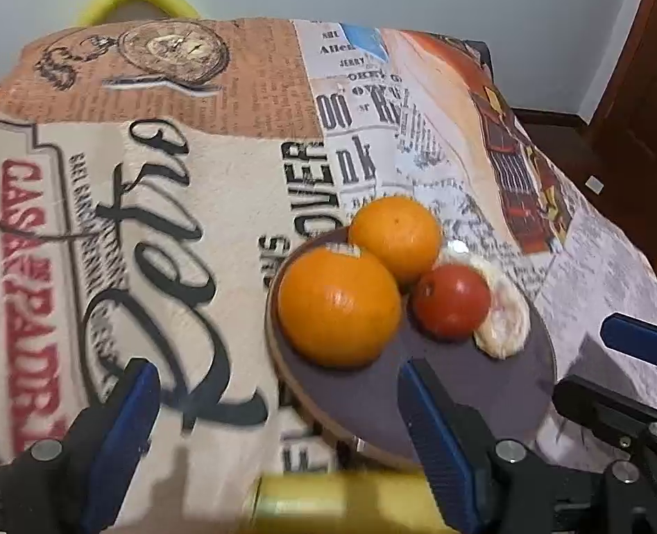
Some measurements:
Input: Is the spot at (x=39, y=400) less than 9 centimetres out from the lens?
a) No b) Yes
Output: a) No
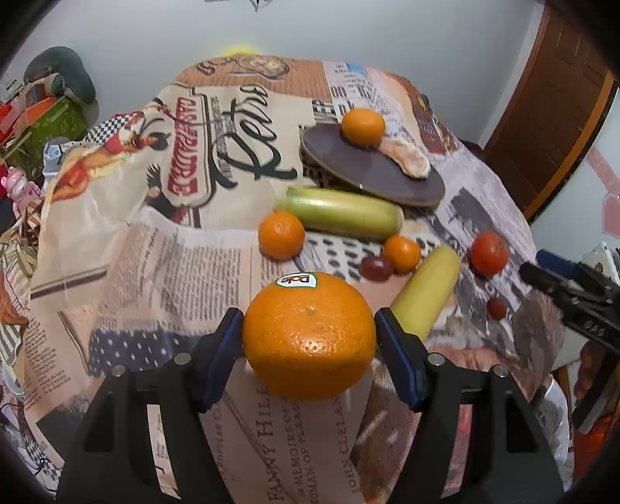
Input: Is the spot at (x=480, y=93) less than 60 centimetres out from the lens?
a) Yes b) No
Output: b) No
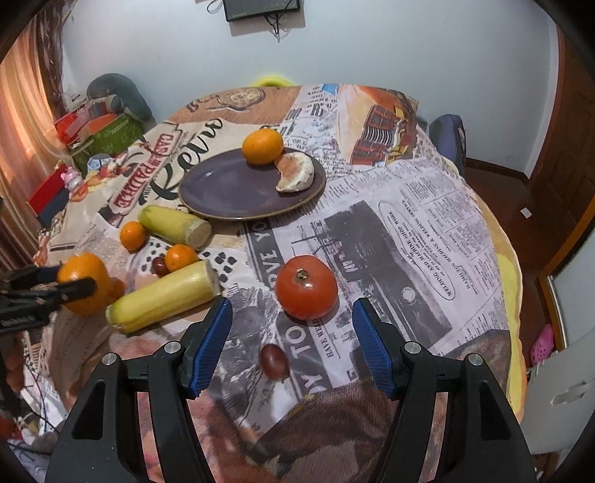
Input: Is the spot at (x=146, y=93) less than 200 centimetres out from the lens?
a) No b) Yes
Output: b) Yes
